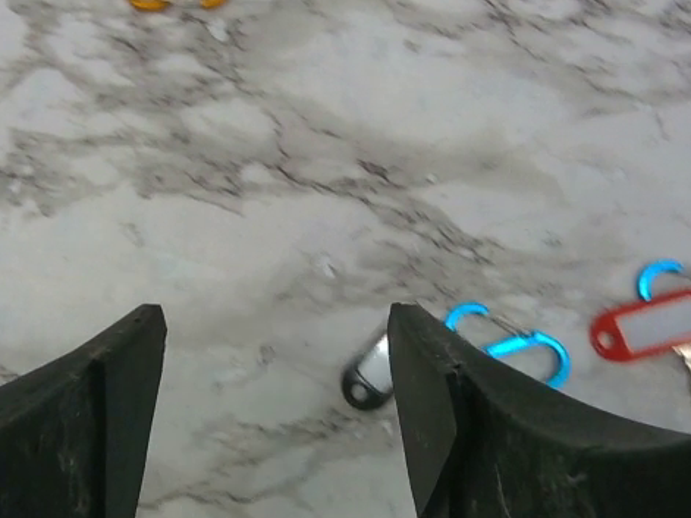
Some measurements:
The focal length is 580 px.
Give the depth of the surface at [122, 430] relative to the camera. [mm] 108 mm
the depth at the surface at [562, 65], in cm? 26.3 cm
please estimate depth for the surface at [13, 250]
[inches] 9.8 in
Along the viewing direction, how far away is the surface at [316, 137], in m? 0.257 m
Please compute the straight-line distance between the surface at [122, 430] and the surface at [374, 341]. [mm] 147 mm
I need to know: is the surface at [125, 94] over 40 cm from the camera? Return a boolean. False
